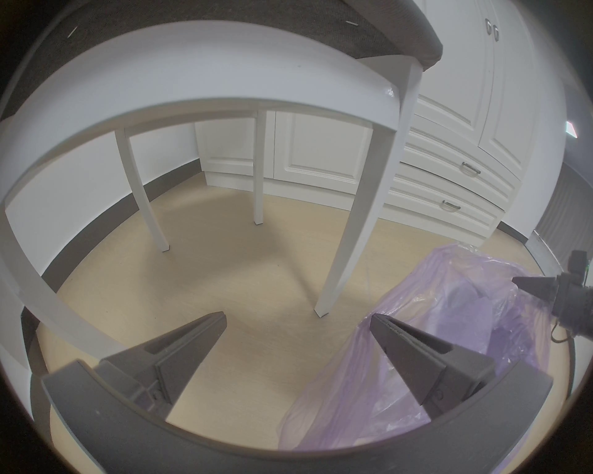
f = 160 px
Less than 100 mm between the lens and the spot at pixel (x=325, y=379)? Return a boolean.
False
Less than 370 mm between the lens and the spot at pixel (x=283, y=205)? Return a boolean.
False
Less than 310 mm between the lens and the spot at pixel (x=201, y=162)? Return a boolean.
False
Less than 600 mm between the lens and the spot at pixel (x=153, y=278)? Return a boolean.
True
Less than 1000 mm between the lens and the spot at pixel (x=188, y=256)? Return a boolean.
True
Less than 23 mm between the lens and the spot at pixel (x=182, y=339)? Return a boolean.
False
